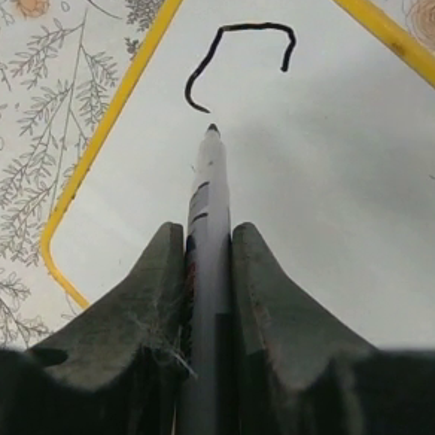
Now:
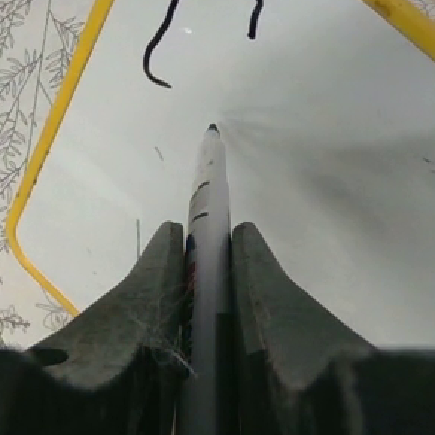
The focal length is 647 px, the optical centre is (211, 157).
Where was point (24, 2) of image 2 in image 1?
[58, 36]
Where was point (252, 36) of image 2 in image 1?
[285, 70]
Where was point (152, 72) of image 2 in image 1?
[193, 99]
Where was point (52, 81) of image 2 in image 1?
[82, 109]
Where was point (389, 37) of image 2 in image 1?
[401, 73]
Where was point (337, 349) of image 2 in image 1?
on the gripper
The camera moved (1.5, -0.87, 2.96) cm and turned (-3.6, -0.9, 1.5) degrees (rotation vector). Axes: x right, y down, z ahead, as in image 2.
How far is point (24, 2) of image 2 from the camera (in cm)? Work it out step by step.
In image 1: (58, 36)
Lens distortion: small
Without the rotation = (58, 36) rotated by (3.6, 0.9, -1.5) degrees = (63, -2)
Parallax in x = 63 - 24 = 39 px
Pixels from centre = 63 - 211 = -148 px
Depth = (focal length · move right - pixels from centre · move ahead) / parallax = (647 · 1.5 - (-148) · 2.96) / 39 = (970.5 - (-438.08)) / 39 = 1408.58 / 39 = 36.1 cm
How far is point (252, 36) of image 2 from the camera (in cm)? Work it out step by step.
In image 1: (285, 70)
Lens distortion: small
Without the rotation = (285, 70) rotated by (3.6, 0.9, -1.5) degrees = (293, 26)
Parallax in x = 293 - 252 = 41 px
Pixels from centre = 293 - 211 = 82 px
Depth = (focal length · move right - pixels from centre · move ahead) / parallax = (647 · 1.5 - 82 · 2.96) / 41 = (970.5 - 242.72) / 41 = 727.78 / 41 = 17.8 cm
